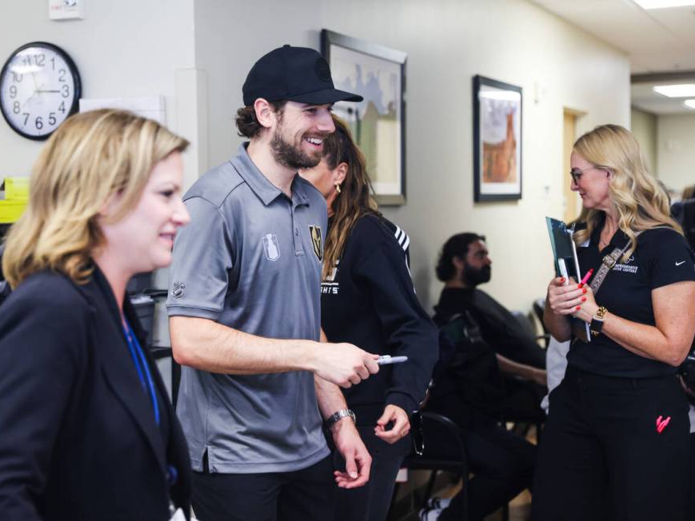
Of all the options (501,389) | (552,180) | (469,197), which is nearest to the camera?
(501,389)

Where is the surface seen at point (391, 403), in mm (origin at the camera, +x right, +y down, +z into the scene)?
(110, 357, 2200)

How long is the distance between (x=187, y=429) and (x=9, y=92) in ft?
6.71

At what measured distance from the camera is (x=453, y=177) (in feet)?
17.0

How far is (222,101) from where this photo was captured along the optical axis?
3.16 m

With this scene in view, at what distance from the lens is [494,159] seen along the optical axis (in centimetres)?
574

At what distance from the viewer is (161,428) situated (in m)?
1.24

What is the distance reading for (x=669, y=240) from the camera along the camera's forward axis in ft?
8.43

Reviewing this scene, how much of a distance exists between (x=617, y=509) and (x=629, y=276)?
27.2 inches

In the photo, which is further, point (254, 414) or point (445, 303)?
point (445, 303)

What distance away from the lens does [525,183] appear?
21.0ft

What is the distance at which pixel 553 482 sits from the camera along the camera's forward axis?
2762 mm

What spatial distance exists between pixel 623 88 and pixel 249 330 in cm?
783

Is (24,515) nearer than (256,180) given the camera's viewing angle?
Yes

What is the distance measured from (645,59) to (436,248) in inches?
205

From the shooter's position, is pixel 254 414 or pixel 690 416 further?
pixel 690 416

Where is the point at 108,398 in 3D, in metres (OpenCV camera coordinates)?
(-0.31, 0.18, 1.13)

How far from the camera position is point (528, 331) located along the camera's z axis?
217 inches

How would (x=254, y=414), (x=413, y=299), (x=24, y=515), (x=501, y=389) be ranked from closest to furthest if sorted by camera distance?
(x=24, y=515) → (x=254, y=414) → (x=413, y=299) → (x=501, y=389)

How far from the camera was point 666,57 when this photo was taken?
893 cm

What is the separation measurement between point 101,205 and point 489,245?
4809 mm

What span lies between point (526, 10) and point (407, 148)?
2.22 meters

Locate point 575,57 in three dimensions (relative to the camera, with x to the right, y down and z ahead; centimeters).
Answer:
(190, -169, 733)
